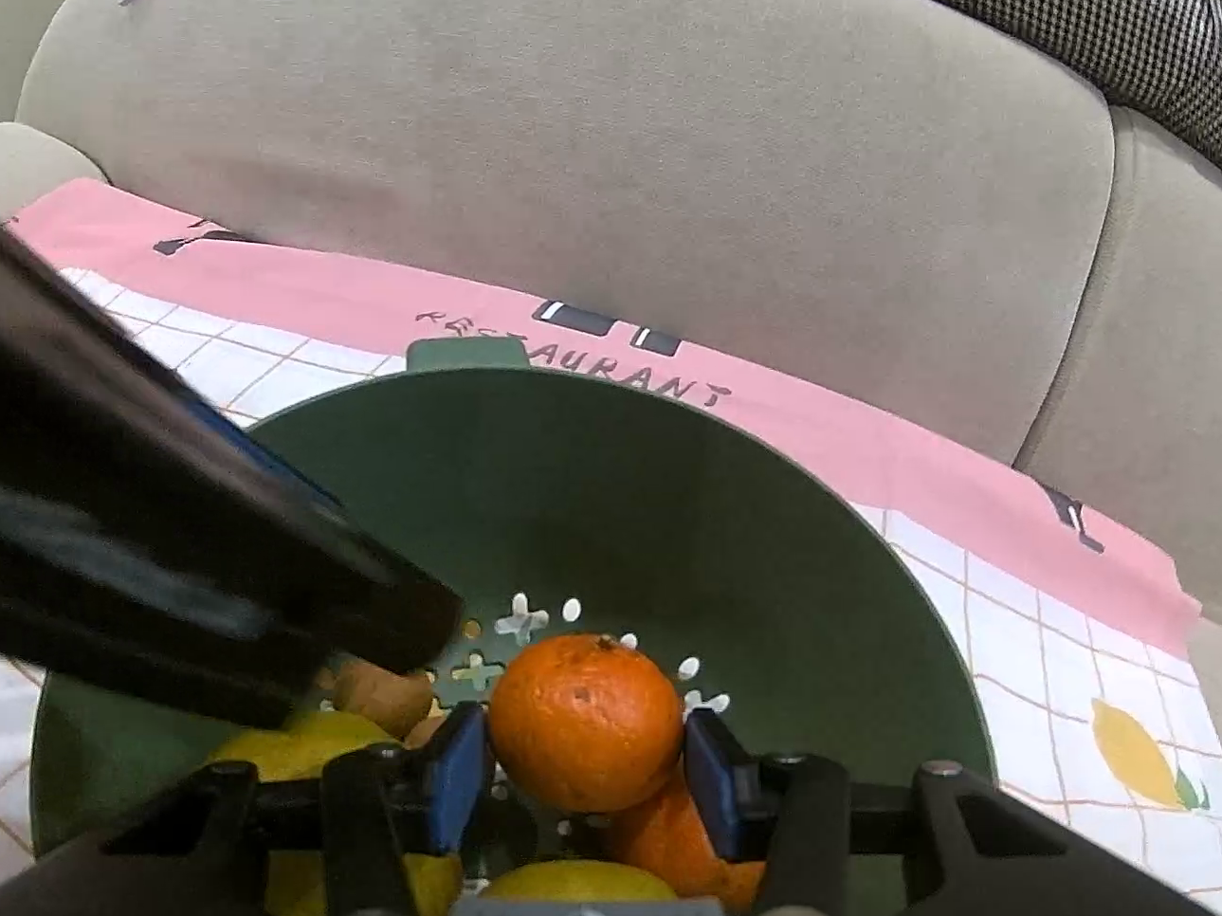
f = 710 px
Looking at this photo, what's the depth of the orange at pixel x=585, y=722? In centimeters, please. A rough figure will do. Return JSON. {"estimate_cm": 13}
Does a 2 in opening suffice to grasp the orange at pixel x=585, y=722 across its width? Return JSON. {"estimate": true}
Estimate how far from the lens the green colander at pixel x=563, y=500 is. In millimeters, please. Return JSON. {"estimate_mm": 206}
